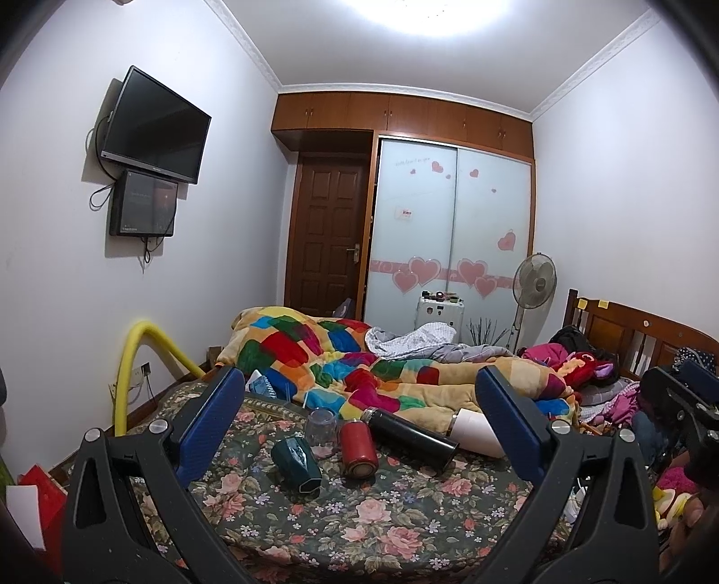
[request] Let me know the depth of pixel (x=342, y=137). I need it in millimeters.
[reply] 2299 millimeters
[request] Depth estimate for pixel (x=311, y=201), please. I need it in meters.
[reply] 2.837 meters
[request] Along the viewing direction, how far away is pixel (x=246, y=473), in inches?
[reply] 14.5 inches
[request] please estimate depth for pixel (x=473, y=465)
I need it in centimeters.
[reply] 41.5 centimeters
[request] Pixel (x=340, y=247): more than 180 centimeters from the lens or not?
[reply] Yes
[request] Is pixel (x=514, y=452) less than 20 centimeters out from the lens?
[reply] Yes
